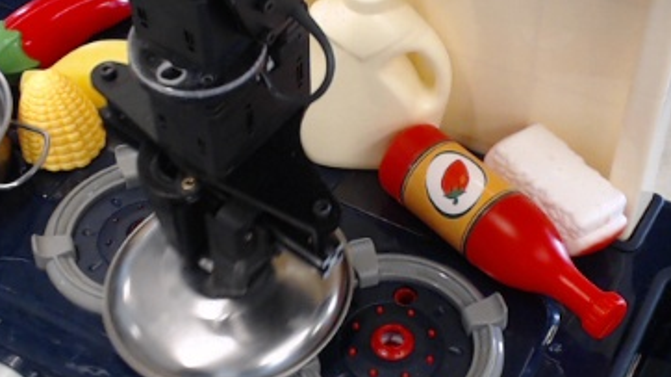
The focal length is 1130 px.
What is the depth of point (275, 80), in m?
0.344
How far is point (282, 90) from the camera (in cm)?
35.1
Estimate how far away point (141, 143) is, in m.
0.387
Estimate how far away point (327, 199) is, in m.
0.347
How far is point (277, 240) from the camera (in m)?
0.366
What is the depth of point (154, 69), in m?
0.318
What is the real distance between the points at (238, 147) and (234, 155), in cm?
0.3
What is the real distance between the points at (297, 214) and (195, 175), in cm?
3.6
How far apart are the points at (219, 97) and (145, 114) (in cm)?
5.9
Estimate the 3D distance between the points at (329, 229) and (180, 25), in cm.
7.9
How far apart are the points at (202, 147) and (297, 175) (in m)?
0.031
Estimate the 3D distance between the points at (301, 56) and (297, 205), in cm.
4.6
